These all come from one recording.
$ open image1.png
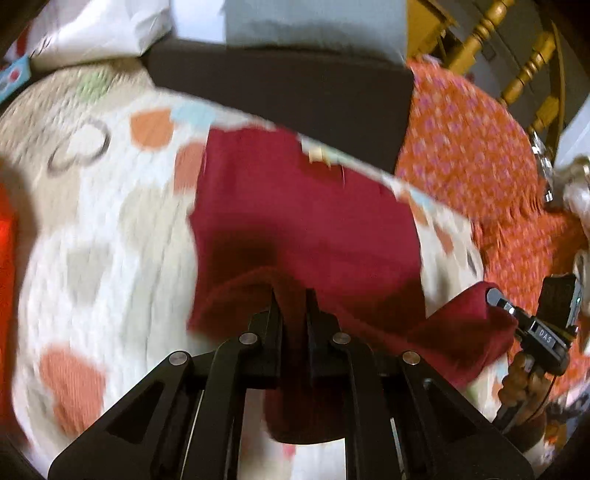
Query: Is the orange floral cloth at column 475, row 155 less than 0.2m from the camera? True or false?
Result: false
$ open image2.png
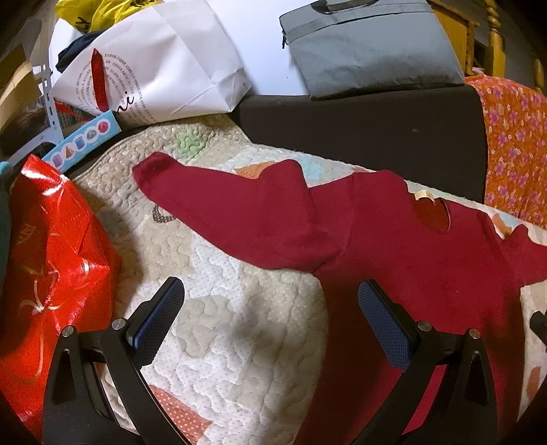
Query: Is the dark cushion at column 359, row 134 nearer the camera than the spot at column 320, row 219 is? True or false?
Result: false
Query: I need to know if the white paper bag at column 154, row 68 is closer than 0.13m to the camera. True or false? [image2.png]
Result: false
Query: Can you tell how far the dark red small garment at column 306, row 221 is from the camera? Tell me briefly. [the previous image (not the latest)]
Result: 0.292m, roughly.
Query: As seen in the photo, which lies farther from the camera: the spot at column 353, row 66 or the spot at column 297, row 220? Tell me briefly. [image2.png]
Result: That's the spot at column 353, row 66.
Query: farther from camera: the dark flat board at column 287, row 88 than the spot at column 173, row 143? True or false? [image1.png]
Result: true
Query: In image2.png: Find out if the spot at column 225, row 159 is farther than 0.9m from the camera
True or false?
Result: false
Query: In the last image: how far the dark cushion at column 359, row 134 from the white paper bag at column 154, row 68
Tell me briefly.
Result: I get 0.430m.
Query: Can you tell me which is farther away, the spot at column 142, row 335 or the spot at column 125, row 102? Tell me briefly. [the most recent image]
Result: It would be the spot at column 125, row 102.
